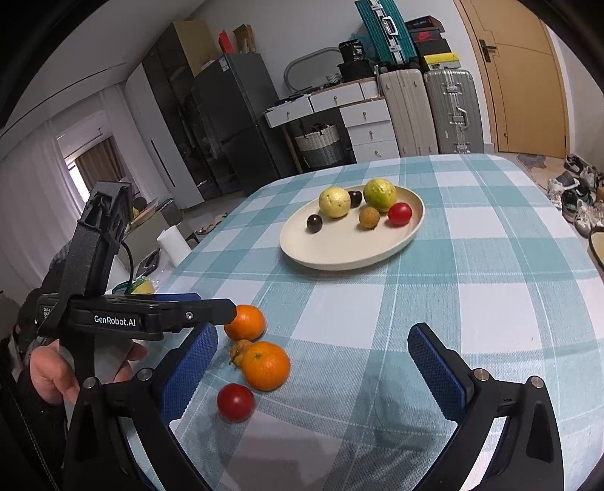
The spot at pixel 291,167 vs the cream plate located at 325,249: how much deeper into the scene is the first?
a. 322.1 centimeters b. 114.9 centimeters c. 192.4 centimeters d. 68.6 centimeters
c
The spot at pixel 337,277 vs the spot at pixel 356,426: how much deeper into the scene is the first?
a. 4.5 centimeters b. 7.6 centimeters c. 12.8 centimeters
c
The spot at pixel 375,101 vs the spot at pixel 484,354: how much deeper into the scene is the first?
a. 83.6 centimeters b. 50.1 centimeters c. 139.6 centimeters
c
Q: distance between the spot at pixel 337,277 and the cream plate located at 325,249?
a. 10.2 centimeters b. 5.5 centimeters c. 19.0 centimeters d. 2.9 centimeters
b
